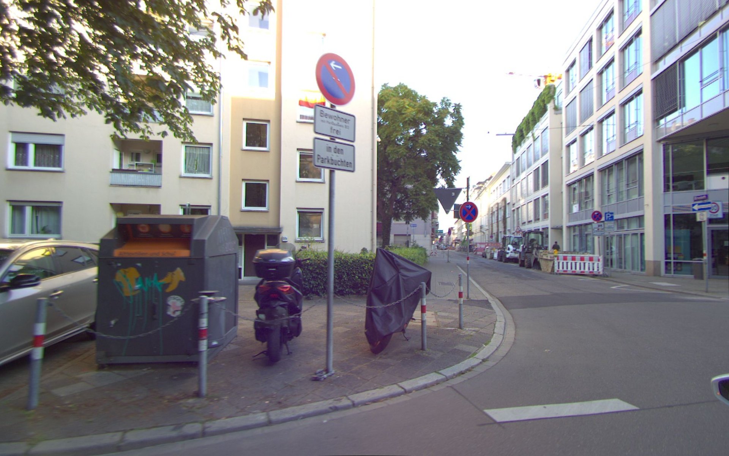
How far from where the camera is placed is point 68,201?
52.2ft

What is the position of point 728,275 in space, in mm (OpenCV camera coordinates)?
(16332, 1926, 16888)

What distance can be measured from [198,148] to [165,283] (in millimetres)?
14656

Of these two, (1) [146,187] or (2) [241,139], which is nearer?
(1) [146,187]

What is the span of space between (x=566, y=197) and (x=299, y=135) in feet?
107

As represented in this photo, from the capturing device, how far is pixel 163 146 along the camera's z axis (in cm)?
1671

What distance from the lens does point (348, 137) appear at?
4407 mm

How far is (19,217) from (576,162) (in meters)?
33.7

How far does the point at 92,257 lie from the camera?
4.25m

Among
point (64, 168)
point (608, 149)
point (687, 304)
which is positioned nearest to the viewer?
point (687, 304)

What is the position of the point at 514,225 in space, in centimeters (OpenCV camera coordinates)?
(1745, -65, 4422)

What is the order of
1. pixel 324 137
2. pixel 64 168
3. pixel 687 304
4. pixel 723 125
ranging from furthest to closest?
pixel 723 125 > pixel 64 168 > pixel 687 304 > pixel 324 137

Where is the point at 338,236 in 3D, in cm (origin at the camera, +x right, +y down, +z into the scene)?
(-141, 25, 1830)

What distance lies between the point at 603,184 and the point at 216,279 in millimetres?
26612

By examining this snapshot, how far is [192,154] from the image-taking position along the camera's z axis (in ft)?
56.4

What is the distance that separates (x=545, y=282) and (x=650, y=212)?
29.8ft

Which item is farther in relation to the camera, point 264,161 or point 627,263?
point 627,263

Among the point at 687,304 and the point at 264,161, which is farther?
the point at 264,161

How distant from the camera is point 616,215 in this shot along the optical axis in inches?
898

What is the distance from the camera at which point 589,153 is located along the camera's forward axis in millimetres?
26760

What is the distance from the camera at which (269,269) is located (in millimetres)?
4230

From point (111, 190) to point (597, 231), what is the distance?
956 inches

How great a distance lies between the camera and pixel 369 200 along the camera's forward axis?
18649 millimetres
